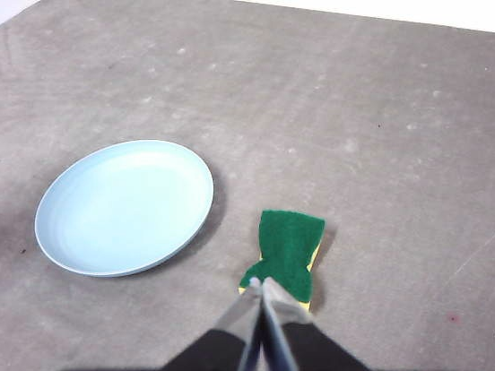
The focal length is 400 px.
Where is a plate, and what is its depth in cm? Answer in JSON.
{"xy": [125, 205], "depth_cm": 48.4}
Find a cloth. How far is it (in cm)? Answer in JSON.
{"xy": [289, 254], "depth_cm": 38.9}
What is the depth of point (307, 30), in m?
0.720
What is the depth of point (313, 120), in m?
0.564
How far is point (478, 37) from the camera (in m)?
0.659
